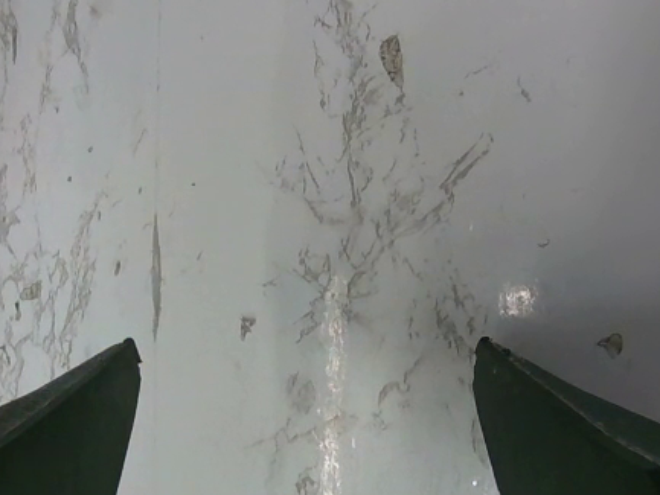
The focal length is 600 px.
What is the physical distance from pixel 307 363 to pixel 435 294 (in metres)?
0.052

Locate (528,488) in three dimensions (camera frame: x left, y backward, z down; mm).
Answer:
(-38, -114, 47)

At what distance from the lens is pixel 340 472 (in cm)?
18.2

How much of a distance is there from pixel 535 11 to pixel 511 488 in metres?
0.110

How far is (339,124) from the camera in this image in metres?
0.184

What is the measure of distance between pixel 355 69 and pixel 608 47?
7.1cm

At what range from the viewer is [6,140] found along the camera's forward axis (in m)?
0.331

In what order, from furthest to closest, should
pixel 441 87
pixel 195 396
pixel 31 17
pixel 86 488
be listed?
pixel 31 17, pixel 195 396, pixel 441 87, pixel 86 488

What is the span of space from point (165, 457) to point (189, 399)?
0.031 meters

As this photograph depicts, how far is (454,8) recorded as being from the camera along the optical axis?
0.525ft

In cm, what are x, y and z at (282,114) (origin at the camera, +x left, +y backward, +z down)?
(1.6, -19.9, -4.4)

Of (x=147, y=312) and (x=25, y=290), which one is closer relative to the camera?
(x=147, y=312)

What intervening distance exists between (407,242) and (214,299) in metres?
0.085

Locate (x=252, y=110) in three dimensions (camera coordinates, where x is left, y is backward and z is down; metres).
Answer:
(0.027, -0.207, -0.047)

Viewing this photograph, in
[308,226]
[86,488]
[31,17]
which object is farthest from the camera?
[31,17]

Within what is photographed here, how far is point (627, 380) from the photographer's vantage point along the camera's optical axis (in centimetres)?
13.2

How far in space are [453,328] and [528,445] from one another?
49mm

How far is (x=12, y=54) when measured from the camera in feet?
1.071

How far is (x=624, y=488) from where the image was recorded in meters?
0.079

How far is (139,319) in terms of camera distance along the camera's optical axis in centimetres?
24.9

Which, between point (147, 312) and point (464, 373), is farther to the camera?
point (147, 312)

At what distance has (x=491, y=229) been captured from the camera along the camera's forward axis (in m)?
0.153

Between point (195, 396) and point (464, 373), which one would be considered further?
point (195, 396)
